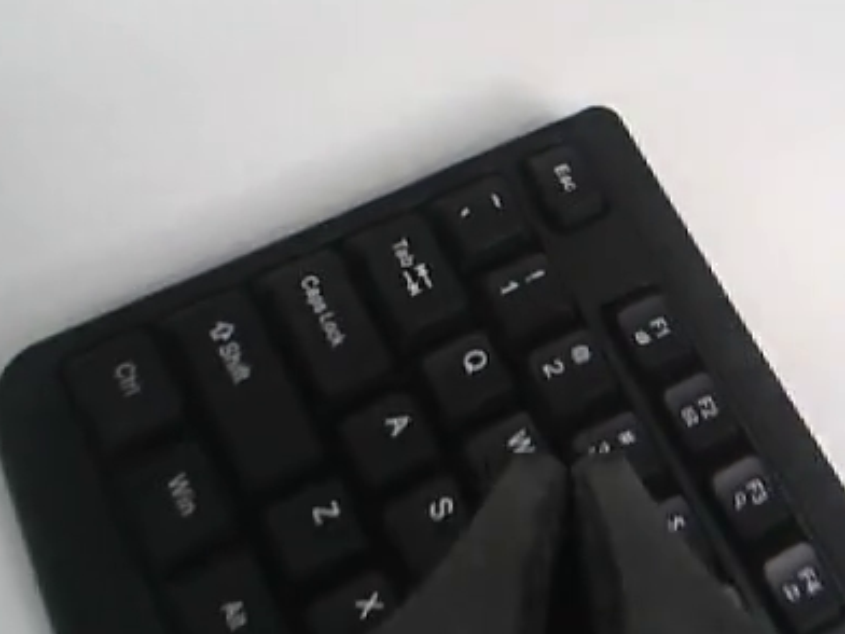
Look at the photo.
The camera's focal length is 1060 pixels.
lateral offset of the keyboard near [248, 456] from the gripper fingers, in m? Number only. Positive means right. -0.057
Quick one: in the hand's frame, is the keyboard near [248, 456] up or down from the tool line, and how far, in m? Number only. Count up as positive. -0.024
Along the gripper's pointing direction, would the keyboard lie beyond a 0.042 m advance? yes
